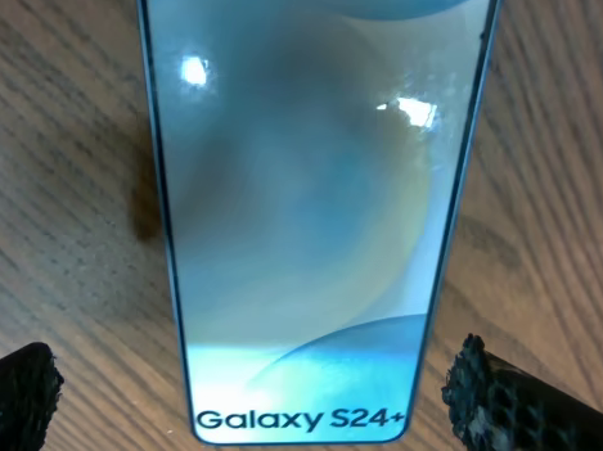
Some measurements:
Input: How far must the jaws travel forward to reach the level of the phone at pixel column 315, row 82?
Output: 2.7 cm.
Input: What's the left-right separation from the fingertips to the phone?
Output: Right: 1.3 cm.
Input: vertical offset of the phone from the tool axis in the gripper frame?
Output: Up: 5.9 cm.
